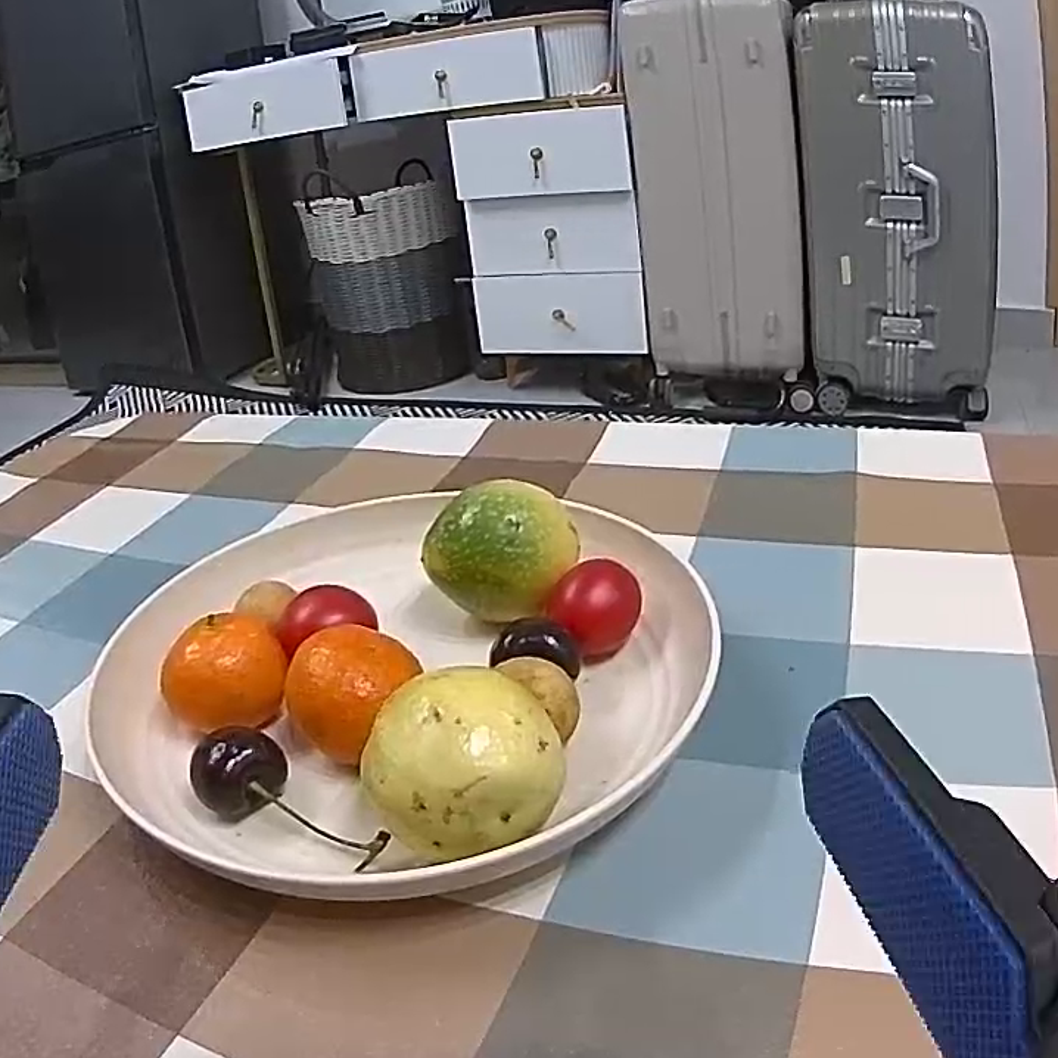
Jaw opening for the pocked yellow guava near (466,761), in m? 0.052 m, roughly.
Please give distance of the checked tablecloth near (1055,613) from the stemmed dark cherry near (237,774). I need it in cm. Close to 31.3 cm.
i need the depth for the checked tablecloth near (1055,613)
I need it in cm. Depth: 29.6 cm.
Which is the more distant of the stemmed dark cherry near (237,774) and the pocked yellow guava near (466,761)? The stemmed dark cherry is the farther one.
